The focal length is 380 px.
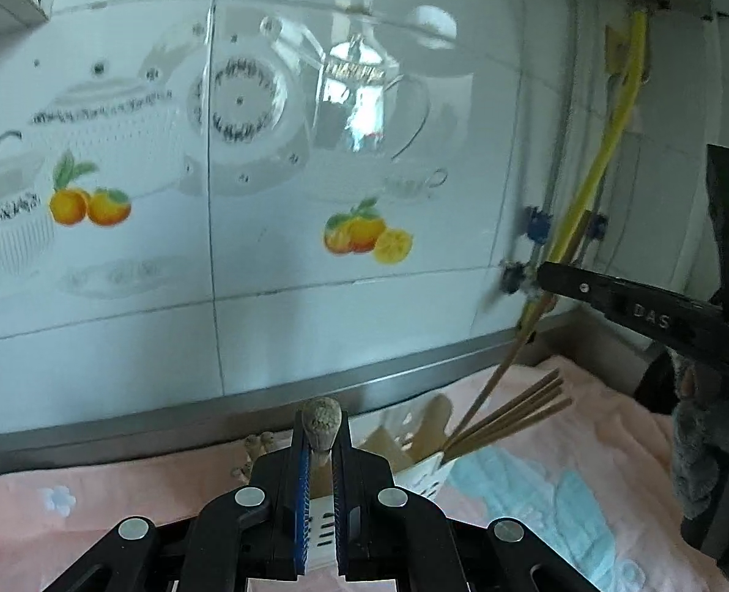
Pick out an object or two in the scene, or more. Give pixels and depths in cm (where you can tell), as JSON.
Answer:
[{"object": "pale wooden stick-like utensil", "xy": [320, 422]}, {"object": "pink towel", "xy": [74, 520], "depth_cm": 25.4}]

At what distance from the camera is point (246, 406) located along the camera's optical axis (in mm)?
349

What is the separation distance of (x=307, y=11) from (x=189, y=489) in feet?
1.462

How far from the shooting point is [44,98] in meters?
0.162

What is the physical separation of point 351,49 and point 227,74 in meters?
0.104

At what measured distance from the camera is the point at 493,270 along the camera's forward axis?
1.553ft

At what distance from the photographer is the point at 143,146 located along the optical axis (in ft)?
0.723

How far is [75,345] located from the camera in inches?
9.75

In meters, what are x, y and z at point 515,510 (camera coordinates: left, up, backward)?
(-0.194, -0.257, -0.383)

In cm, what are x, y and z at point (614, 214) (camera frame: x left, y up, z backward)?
(-46.1, 15.7, -56.8)

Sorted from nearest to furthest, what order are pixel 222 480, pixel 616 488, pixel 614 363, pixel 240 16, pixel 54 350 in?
pixel 240 16 → pixel 54 350 → pixel 222 480 → pixel 616 488 → pixel 614 363

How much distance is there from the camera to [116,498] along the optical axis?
0.275 m

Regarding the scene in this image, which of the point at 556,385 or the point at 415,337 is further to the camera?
the point at 415,337

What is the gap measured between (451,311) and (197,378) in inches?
12.05

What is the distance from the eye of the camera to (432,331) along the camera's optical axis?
0.465 metres

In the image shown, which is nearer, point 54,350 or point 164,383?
point 54,350

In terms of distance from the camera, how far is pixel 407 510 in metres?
0.073

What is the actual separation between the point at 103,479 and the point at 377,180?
39.1 centimetres
